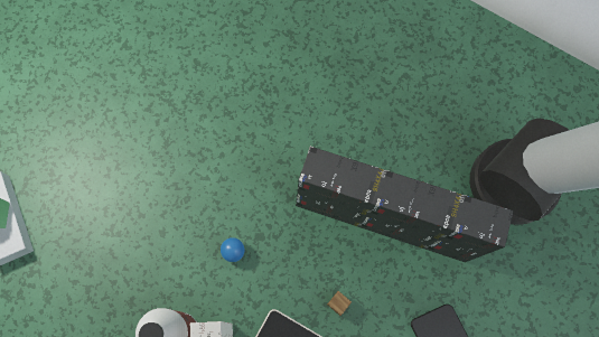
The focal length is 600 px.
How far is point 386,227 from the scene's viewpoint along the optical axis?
0.953 meters

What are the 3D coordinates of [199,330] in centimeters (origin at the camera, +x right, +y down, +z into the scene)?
(-13.1, 21.3, 78.1)

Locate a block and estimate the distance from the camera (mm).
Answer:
(339, 302), 959 mm

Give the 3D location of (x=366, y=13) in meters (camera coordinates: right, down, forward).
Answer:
(0.125, -0.291, 1.126)

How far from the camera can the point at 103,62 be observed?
108.5cm

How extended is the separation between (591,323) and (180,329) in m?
0.652

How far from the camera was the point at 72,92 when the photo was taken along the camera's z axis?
1.068 m

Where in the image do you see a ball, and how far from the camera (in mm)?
(232, 250), 962 mm

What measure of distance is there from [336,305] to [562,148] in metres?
0.404

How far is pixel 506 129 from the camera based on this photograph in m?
1.073

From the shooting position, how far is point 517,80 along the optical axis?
109.9 centimetres

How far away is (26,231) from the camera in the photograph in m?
0.993

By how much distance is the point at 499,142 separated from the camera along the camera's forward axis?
102.9cm

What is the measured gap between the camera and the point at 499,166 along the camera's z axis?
92.3 centimetres
